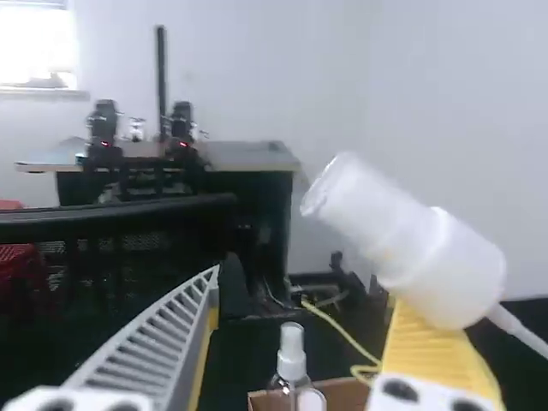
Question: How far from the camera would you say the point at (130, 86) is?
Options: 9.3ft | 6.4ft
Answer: 6.4ft

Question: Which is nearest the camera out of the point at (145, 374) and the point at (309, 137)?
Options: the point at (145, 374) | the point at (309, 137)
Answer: the point at (145, 374)

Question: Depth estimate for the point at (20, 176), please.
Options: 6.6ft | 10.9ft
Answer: 6.6ft

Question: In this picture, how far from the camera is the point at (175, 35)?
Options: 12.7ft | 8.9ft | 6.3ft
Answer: 6.3ft

